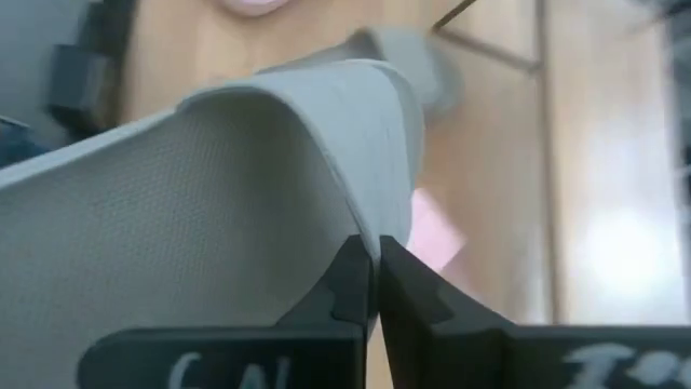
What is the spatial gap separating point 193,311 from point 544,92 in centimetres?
30.1

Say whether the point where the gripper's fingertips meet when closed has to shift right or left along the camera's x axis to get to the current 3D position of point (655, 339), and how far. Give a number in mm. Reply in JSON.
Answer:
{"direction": "right", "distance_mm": 21}

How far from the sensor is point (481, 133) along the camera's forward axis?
45.5 cm

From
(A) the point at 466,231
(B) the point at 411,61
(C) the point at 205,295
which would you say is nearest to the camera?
(C) the point at 205,295

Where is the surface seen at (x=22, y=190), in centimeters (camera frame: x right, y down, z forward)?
(-9.1, 0.0, 9.9)

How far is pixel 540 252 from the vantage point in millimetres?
472

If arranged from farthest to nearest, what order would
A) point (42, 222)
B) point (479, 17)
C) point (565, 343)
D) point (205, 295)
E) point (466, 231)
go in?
point (479, 17) > point (466, 231) > point (205, 295) > point (42, 222) > point (565, 343)

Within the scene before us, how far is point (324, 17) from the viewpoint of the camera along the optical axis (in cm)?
37.3

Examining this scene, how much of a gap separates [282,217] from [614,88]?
35.7 cm

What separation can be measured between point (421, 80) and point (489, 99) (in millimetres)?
174

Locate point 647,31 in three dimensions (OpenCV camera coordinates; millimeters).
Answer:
(322, -170, 370)

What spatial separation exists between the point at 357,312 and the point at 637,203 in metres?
0.370

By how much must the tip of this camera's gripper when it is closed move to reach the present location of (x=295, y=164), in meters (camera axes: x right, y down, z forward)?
(-0.028, -0.028, 0.018)

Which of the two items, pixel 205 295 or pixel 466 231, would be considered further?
pixel 466 231

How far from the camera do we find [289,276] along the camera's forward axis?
134 millimetres

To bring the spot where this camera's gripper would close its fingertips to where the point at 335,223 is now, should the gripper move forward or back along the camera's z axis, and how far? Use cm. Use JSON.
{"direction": "forward", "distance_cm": 2.0}

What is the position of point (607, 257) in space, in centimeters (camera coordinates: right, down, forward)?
(21.7, 5.4, 28.7)

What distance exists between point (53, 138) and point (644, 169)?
506 millimetres

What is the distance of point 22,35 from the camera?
25.9 cm

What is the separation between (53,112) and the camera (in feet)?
0.714

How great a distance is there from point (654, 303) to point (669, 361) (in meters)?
0.374

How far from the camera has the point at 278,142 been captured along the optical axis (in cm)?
12.3

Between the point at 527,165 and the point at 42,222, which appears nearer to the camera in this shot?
the point at 42,222

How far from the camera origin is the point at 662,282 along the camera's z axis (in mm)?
319

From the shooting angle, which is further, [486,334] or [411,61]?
[411,61]

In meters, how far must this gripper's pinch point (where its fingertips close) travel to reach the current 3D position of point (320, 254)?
0.031

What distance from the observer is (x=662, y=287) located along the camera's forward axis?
12.46 inches
